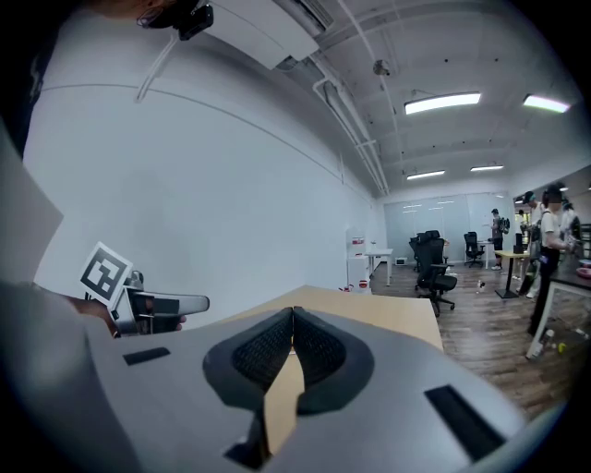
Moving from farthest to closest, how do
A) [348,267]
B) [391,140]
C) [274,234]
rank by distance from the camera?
[391,140]
[348,267]
[274,234]

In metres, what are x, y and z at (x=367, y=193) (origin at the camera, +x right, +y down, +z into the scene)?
(2.118, -1.300, 3.700)

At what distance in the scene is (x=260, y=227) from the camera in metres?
0.920

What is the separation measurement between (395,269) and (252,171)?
463.1cm

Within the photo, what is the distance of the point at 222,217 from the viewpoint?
71.8cm

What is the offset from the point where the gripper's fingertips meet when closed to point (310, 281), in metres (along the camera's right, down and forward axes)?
(0.157, 0.374, 1.224)

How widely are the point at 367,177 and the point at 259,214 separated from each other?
4.084 meters

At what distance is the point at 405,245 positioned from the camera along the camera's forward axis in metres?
3.964

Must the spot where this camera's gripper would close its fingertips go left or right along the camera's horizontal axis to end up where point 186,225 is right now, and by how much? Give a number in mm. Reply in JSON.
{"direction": "left", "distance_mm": 522}

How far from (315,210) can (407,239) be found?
4.311 metres

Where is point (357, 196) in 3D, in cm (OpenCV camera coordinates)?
(134.4, -89.9, 278.9)

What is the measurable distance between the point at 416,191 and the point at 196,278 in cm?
564.0

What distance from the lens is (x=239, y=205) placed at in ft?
2.635

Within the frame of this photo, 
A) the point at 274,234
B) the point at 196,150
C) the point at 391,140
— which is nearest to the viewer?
the point at 196,150

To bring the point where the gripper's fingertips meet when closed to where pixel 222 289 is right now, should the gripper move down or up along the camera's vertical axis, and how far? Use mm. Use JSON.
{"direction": "down", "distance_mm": 233}

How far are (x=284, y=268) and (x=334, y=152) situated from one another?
2030mm

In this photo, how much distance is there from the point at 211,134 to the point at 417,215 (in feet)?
17.772

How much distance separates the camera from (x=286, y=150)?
1149 mm

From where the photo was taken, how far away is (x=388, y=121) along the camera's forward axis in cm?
211.3

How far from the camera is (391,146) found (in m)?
2.928

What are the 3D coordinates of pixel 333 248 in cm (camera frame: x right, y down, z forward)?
(49.2, 13.0, 174.7)

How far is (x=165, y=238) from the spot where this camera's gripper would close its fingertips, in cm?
70.1

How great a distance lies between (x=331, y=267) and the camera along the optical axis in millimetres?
1686

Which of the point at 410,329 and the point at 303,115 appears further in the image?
the point at 303,115

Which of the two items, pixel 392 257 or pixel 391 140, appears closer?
pixel 391 140

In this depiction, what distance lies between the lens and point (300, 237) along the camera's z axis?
124.0 centimetres

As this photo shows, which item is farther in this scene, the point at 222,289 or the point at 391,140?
the point at 391,140
